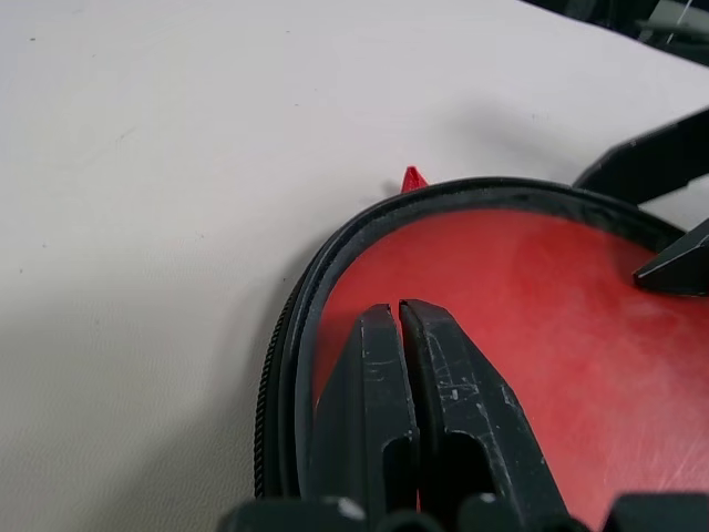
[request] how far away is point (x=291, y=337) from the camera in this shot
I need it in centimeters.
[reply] 10.0 cm.
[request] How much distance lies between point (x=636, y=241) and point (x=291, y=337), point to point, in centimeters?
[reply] 14.3 cm.
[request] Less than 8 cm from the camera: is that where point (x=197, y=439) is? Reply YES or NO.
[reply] NO.
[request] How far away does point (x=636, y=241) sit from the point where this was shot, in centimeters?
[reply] 16.7 cm.
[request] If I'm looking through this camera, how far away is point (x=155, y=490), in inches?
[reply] 3.7 in.
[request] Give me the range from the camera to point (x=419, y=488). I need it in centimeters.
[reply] 6.2 cm.
